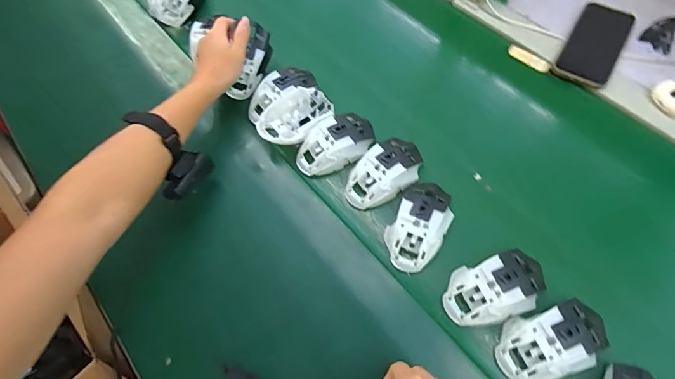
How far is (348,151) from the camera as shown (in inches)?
20.58

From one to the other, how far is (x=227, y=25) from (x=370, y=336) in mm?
476

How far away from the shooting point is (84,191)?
1.218 ft

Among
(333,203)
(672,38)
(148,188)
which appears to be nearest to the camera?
(148,188)

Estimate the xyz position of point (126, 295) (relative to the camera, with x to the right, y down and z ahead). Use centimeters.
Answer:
(-26.6, 13.3, 48.6)

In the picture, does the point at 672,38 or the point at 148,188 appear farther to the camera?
the point at 672,38

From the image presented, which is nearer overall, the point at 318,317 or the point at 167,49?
the point at 318,317

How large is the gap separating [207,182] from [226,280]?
0.149 metres

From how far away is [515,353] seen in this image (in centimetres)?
40.9

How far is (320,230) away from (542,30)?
1.541 ft

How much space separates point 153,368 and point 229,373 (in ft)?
0.321

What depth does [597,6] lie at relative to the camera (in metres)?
0.615

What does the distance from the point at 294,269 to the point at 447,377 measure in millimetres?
210

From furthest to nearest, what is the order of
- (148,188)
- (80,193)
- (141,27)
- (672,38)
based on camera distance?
(141,27) > (672,38) > (148,188) > (80,193)

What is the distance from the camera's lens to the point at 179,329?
0.463 meters

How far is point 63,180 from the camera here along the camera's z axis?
1.214 feet

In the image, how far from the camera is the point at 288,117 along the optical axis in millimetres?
557

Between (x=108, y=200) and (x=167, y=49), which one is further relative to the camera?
(x=167, y=49)

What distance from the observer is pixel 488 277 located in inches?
16.62

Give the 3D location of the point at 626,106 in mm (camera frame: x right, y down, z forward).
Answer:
(406, -116, 540)

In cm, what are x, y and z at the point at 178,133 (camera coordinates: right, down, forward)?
(-19.4, -6.9, 47.0)

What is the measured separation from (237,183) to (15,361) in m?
0.308

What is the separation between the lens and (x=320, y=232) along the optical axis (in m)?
0.492
